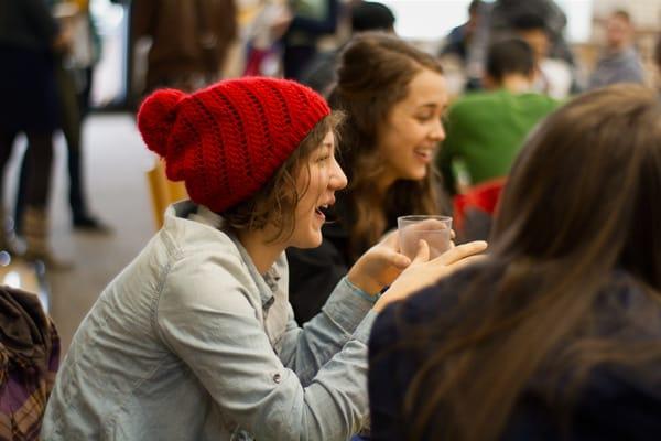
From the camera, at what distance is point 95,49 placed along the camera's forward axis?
16.9 feet

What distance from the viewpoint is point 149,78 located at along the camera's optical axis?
506 centimetres

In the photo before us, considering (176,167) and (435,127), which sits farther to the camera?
(435,127)

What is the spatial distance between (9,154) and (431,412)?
4.10 metres

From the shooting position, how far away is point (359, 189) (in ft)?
8.04

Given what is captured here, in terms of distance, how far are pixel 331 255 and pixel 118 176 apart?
5559 mm

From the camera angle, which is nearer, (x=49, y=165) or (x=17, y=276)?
(x=17, y=276)

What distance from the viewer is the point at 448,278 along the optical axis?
1100 millimetres

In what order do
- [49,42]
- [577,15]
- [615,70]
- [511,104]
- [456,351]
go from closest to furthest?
[456,351] → [511,104] → [49,42] → [615,70] → [577,15]

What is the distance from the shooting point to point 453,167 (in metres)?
3.83

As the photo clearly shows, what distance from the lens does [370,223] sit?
2434 millimetres

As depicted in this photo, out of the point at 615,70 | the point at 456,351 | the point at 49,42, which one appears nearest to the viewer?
the point at 456,351

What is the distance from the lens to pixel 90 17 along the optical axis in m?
5.18

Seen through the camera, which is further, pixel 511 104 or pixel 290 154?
pixel 511 104

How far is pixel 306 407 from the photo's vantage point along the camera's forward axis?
151 centimetres

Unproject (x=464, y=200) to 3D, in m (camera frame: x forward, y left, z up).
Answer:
(2.78, -0.37, 0.06)

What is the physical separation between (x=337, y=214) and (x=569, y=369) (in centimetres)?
146

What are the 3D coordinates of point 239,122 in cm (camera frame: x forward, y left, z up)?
(162, 15, 16)

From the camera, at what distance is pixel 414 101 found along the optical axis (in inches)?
98.5

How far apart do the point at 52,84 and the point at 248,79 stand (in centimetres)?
317

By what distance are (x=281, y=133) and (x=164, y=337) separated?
0.38m

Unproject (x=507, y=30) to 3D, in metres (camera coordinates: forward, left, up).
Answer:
(5.93, -1.04, 1.11)

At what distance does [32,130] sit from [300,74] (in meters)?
1.54
